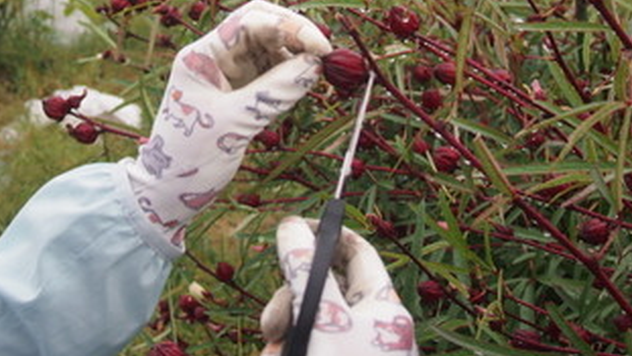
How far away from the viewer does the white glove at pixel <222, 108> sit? 122.6 centimeters
